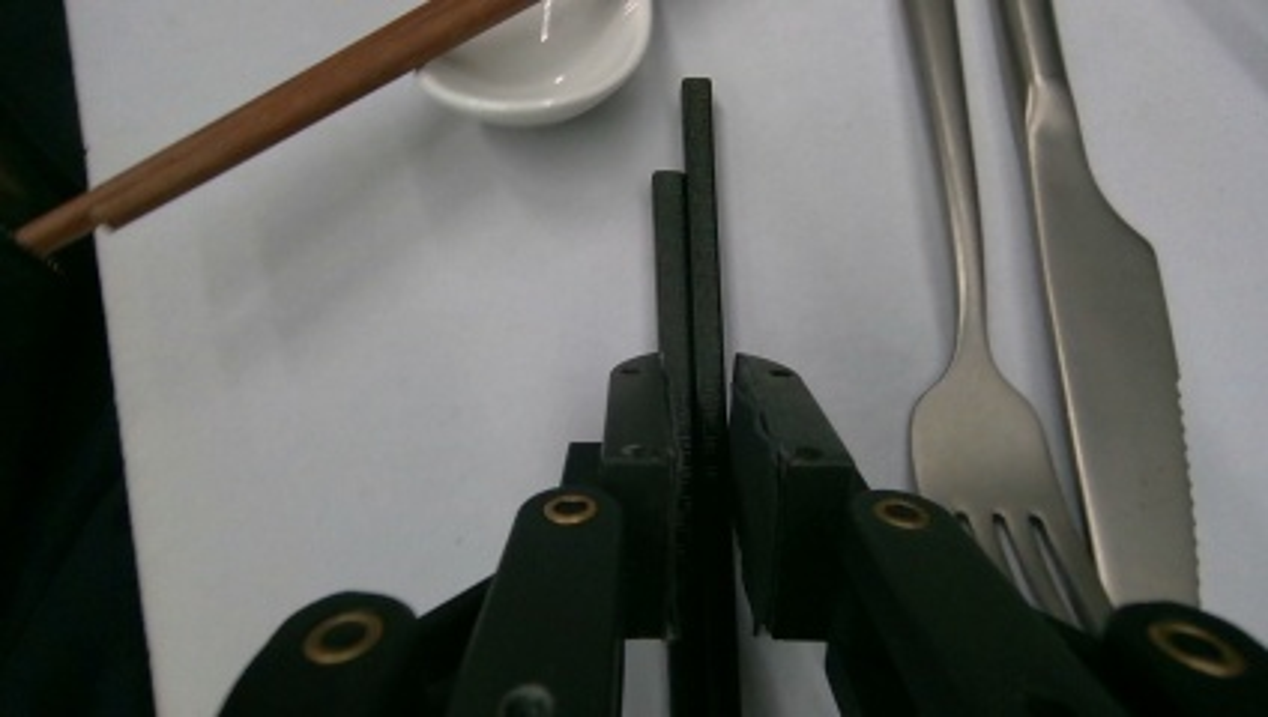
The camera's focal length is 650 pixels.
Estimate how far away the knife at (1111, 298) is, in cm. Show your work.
Real size ≈ 1.9 cm
Opposite edges: (1050, 310), (1162, 290)
Apparent size = √((1162 - 1050)² + (310 - 290)²) = 114 px
Depth = focal length × real size / apparent size = 650 × 1.9 / 114 = 10.8 cm
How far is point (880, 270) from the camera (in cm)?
12.0
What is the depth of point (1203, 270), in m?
0.118
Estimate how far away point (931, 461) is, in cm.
10.7
